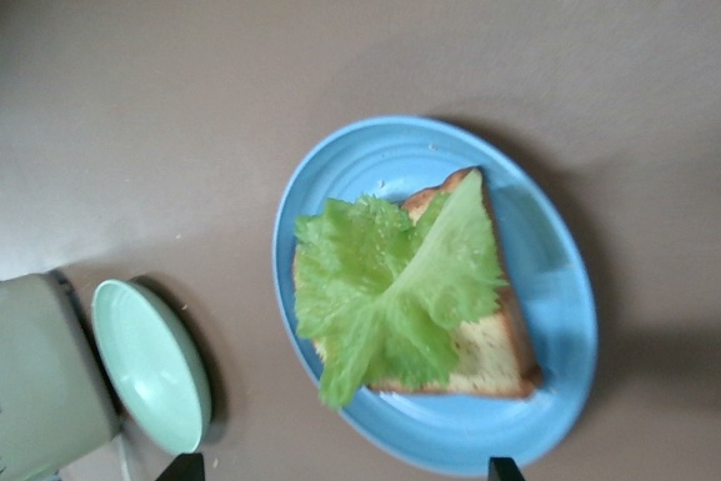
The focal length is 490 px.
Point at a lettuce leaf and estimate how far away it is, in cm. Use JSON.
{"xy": [386, 282], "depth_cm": 23.1}
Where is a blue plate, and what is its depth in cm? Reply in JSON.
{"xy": [386, 158], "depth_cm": 24.0}
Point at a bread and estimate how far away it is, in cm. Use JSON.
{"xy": [497, 365], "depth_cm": 23.7}
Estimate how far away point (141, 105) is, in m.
0.388
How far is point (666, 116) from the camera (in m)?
0.181
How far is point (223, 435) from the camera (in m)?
0.493
